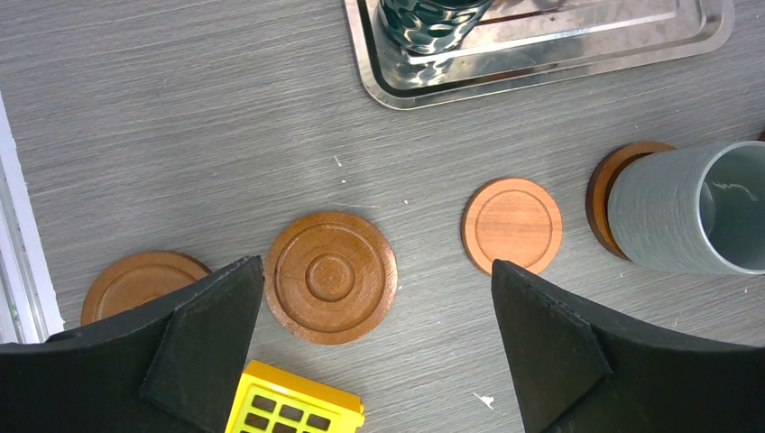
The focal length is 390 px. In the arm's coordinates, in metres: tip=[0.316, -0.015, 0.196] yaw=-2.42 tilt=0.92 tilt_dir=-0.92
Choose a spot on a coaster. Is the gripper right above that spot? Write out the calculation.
Coaster: at (330, 262)
Where the gripper would land: (360, 250)
Offset right in the image: about -0.024 m
Offset up in the image: about -0.009 m
Image right, in the arm's axes = (cos(yaw), sin(yaw)) = (cos(-2.42), sin(-2.42)) = (-0.751, -0.661)
Image up, in the arm's axes = (-sin(yaw), cos(yaw)) = (0.661, -0.751)
Move = offset right * image right + offset up * image up = -0.024 * (-0.751, -0.661) + (-0.009) * (0.661, -0.751) = (0.012, 0.023) m
Target = tip + move = (0.316, -0.015) + (0.012, 0.023) = (0.328, 0.008) m
Distance to move = sqrt(0.012^2 + 0.023^2) = 0.026 m
Lined up (within 0.02 m)? 0.026 >= 0.02, so no
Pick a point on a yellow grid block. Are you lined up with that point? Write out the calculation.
Yellow grid block: at (285, 403)
Where the gripper would land: (360, 250)
Offset right in the image: about -0.057 m
Offset up in the image: about -0.113 m
Image right, in the arm's axes = (cos(yaw), sin(yaw)) = (cos(-2.42), sin(-2.42)) = (-0.751, -0.661)
Image up, in the arm's axes = (-sin(yaw), cos(yaw)) = (0.661, -0.751)
Move = offset right * image right + offset up * image up = -0.057 * (-0.751, -0.661) + (-0.113) * (0.661, -0.751) = (-0.032, 0.123) m
Target = tip + move = (0.316, -0.015) + (-0.032, 0.123) = (0.284, 0.108) m
Distance to move = sqrt((-0.032)^2 + 0.123^2) = 0.127 m
Lined up (within 0.02 m)? 0.127 >= 0.02, so no
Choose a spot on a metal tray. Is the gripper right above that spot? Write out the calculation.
Metal tray: at (538, 42)
Where the gripper would land: (360, 250)
Offset right in the image: about 0.158 m
Offset up in the image: about 0.184 m
Image right, in the arm's axes = (cos(yaw), sin(yaw)) = (cos(-2.42), sin(-2.42)) = (-0.751, -0.661)
Image up, in the arm's axes = (-sin(yaw), cos(yaw)) = (0.661, -0.751)
Move = offset right * image right + offset up * image up = 0.158 * (-0.751, -0.661) + 0.184 * (0.661, -0.751) = (0.003, -0.243) m
Target = tip + move = (0.316, -0.015) + (0.003, -0.243) = (0.319, -0.258) m
Distance to move = sqrt(0.003^2 + (-0.243)^2) = 0.243 m
Lined up (within 0.02 m)? 0.243 >= 0.02, so no
